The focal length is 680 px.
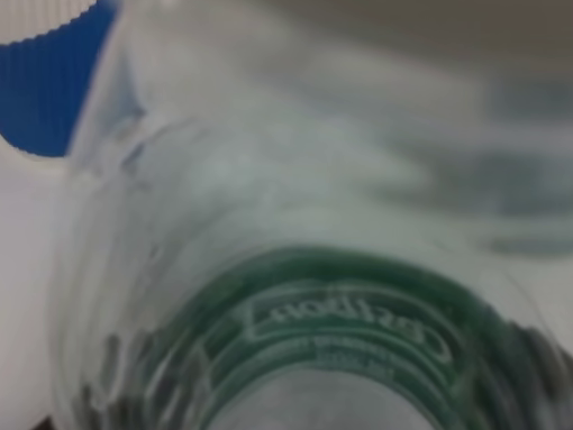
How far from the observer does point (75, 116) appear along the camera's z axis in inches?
10.65

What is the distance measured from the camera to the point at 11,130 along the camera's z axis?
0.907 ft

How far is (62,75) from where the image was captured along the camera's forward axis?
25.4 cm

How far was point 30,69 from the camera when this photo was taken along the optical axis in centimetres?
24.7

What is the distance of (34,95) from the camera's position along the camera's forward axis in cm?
25.6

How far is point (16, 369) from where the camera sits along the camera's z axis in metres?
0.234

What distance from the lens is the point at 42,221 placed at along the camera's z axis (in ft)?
0.896

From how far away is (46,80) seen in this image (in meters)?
0.252
